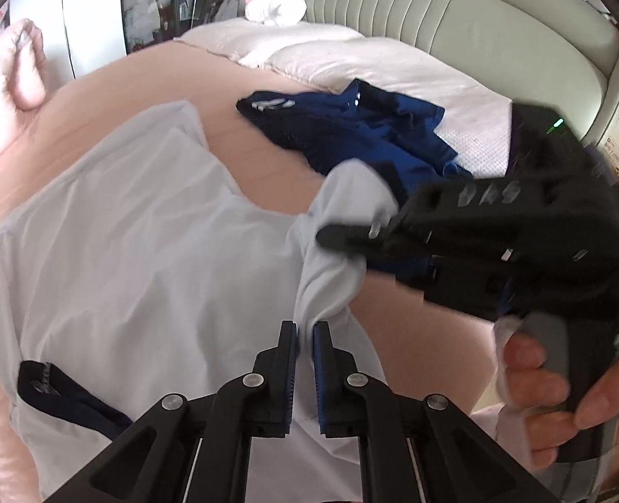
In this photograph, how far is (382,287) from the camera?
0.667 ft

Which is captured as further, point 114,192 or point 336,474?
point 114,192

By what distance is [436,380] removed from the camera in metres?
0.163

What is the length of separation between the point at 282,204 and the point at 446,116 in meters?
0.294

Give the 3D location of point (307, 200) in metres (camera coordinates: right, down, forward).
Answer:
(-0.002, -0.050, 0.253)

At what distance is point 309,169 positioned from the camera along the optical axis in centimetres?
28.0

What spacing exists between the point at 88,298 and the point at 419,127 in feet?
1.357

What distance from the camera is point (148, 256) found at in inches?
7.31

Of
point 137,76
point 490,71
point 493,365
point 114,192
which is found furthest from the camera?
point 137,76

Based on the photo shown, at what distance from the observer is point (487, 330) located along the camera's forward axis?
18.9cm

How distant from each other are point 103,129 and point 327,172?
0.437m

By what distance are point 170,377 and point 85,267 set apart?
0.145m

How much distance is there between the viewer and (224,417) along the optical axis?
5.9 centimetres

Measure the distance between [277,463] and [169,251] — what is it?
0.550ft

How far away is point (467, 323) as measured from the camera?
19.2 cm

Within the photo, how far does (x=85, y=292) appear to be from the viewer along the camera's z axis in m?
0.159

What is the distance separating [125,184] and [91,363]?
0.194m

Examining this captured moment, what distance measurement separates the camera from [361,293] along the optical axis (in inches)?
7.84

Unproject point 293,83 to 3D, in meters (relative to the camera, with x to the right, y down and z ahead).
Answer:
(-0.030, -0.341, 0.452)

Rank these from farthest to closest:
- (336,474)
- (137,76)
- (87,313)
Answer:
(137,76), (87,313), (336,474)

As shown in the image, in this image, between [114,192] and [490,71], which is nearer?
[114,192]

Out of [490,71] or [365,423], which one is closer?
[365,423]

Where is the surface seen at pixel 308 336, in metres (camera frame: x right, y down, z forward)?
(-0.001, 0.043, 0.128)
